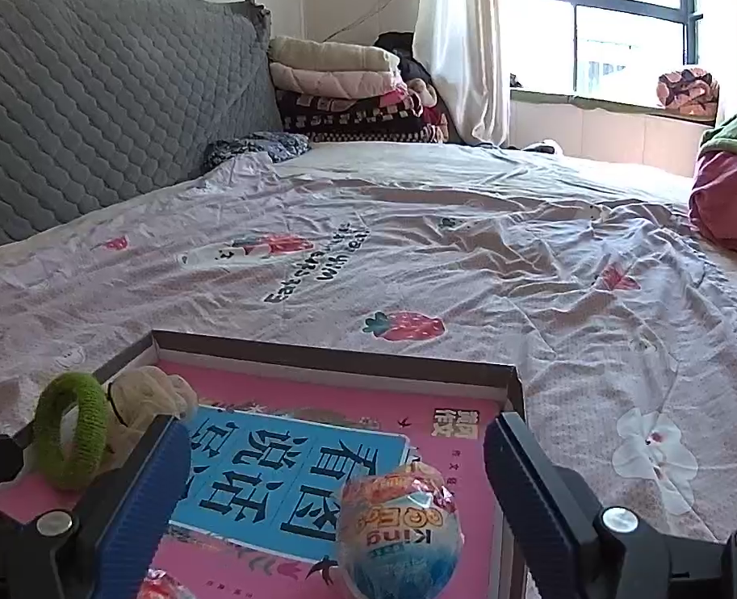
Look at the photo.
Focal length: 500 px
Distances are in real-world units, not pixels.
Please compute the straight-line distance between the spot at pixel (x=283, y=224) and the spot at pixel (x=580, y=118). 242.4 cm.
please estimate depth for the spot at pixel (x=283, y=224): 74.4 cm.
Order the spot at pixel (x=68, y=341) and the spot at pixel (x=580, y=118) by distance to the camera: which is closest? The spot at pixel (x=68, y=341).
